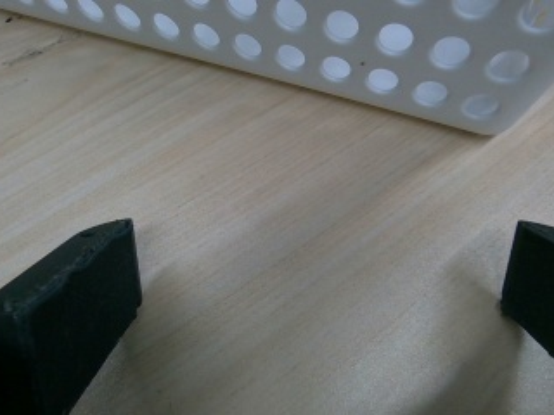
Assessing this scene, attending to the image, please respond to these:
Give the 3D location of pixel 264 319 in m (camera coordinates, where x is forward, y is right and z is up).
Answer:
(0.099, -0.003, -0.029)

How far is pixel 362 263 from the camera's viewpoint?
105 mm

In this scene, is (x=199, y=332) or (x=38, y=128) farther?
(x=38, y=128)

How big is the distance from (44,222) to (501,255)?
0.13 meters

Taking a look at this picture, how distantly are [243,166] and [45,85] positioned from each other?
8.0 cm

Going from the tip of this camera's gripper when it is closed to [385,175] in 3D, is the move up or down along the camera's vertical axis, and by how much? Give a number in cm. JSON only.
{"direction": "up", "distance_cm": 1.8}

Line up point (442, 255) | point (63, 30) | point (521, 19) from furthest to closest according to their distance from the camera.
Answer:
point (63, 30)
point (442, 255)
point (521, 19)

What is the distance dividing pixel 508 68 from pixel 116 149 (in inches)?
4.58

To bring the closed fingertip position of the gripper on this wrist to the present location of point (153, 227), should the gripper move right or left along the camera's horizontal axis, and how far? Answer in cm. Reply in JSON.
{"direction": "left", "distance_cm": 4.9}

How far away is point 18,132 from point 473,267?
0.15 m

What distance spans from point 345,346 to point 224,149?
0.07 m

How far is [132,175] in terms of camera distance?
11.8 centimetres

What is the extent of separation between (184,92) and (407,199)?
0.08 metres

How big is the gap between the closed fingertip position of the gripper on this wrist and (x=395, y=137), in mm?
42

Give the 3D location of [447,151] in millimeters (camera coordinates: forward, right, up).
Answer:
(120, 56, 18)

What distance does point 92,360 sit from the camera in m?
0.07

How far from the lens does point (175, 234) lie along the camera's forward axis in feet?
0.36

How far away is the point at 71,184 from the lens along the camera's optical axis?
117 mm

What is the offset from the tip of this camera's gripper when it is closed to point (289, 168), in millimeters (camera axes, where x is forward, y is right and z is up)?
(5, -9, 20)

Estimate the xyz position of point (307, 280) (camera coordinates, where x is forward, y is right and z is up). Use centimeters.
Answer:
(10.3, 0.8, -2.0)

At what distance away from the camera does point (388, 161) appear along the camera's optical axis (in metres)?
0.12

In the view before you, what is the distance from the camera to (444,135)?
0.403 feet

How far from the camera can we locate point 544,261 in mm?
75

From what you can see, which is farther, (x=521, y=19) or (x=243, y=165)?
(x=243, y=165)

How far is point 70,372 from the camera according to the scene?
62 millimetres

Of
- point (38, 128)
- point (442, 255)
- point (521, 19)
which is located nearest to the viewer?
point (521, 19)
